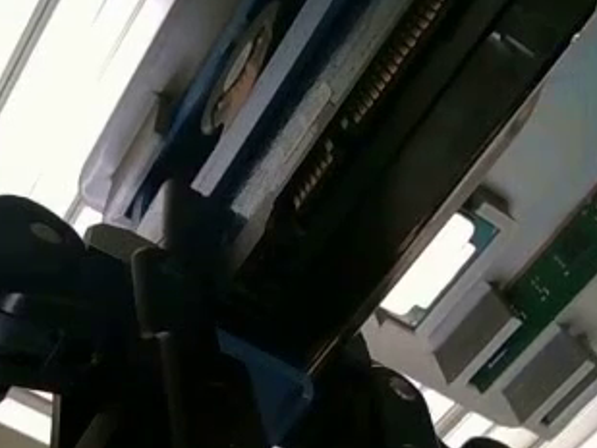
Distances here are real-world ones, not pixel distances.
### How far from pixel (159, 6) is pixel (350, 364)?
15.4 cm

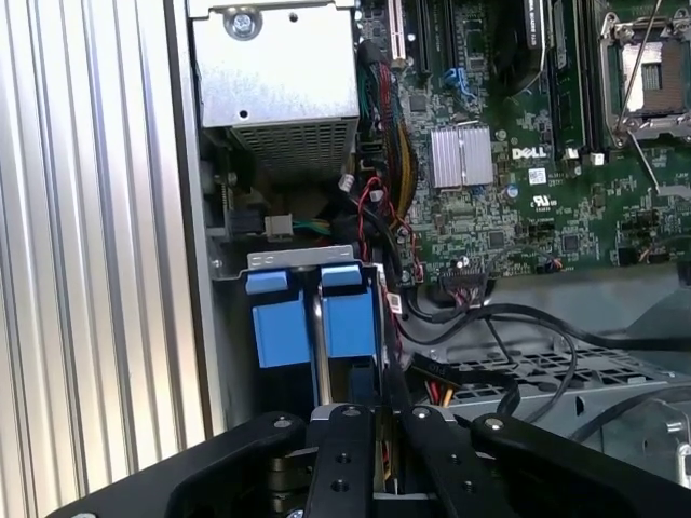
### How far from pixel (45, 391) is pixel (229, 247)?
25.2 cm

